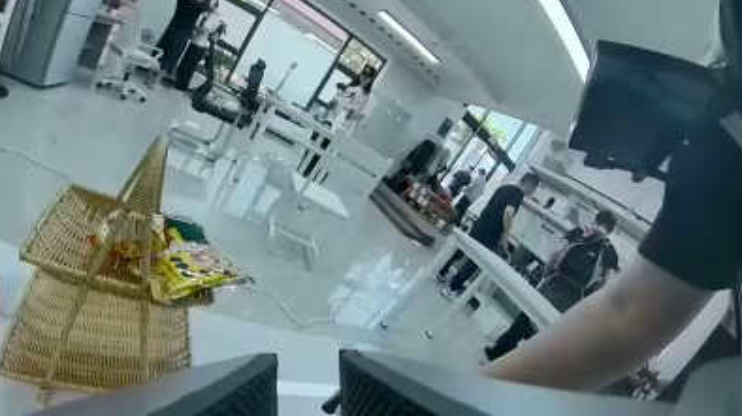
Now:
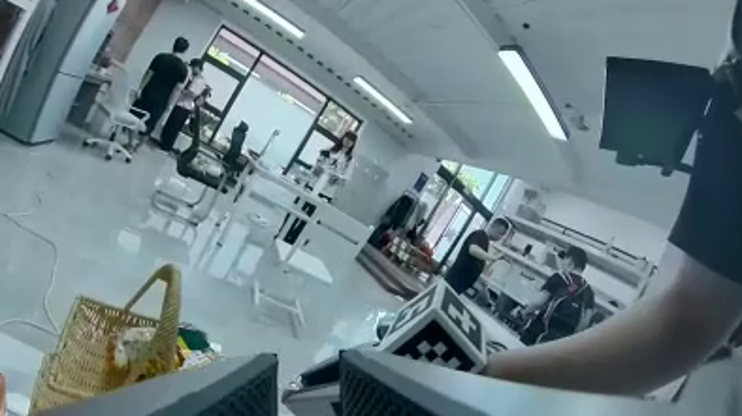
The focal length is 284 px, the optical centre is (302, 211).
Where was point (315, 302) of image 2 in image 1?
[330, 239]
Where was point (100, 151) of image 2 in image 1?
[115, 91]
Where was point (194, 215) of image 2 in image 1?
[211, 152]
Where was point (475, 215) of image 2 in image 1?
[499, 166]
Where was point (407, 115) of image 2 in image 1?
[434, 54]
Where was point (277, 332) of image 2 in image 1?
[292, 266]
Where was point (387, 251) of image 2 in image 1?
[406, 196]
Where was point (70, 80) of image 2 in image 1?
[79, 20]
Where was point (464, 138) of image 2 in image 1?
[492, 82]
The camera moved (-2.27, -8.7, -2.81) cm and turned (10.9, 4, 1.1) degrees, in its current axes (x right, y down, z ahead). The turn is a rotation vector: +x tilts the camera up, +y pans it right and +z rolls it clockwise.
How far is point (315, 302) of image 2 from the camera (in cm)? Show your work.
In image 1: (330, 239)
Lens distortion: small
Corrected for the turn = (330, 239) rotated by (-10.9, -4, -1.1) degrees = (312, 295)
Disparity in y = 295 - 302 = -7 px, too small to triangulate
Depth by eye ≈ 243.3 cm
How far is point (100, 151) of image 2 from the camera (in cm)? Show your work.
In image 1: (115, 91)
Lens distortion: too large to triangulate
Depth by eye ≈ 274.3 cm
